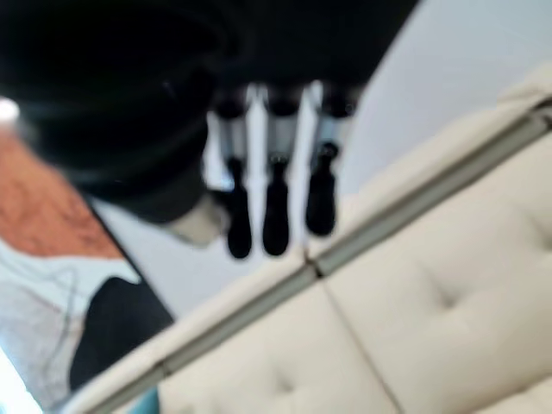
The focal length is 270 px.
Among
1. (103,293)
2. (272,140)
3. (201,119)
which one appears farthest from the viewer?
(103,293)

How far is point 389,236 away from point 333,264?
0.429ft

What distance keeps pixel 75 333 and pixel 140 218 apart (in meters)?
1.494

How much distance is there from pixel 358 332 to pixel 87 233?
120.6 centimetres

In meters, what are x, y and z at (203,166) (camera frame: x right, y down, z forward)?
(-0.016, -0.015, 0.074)

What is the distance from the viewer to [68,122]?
0.167 ft

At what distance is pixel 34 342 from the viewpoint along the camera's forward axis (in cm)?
129.9

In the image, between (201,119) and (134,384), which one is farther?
(134,384)

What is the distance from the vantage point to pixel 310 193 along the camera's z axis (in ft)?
0.396

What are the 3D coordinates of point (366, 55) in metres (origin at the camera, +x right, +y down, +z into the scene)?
(0.029, -0.045, 0.075)

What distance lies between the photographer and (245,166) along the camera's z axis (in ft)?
0.426

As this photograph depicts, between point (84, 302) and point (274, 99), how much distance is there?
144.4cm

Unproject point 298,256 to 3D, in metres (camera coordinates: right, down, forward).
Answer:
(0.084, 0.085, 0.635)

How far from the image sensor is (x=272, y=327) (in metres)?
0.625

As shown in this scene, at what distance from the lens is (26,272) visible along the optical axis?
1.324 metres

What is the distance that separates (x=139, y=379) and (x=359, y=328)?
0.657 meters

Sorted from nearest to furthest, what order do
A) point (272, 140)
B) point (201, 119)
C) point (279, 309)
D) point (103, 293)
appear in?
point (201, 119)
point (272, 140)
point (279, 309)
point (103, 293)

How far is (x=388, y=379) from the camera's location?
497 millimetres

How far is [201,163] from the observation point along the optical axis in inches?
2.79

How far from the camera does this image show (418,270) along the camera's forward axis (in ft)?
1.722

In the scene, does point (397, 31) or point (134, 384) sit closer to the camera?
point (397, 31)

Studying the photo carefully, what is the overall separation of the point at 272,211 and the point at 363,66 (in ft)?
0.216
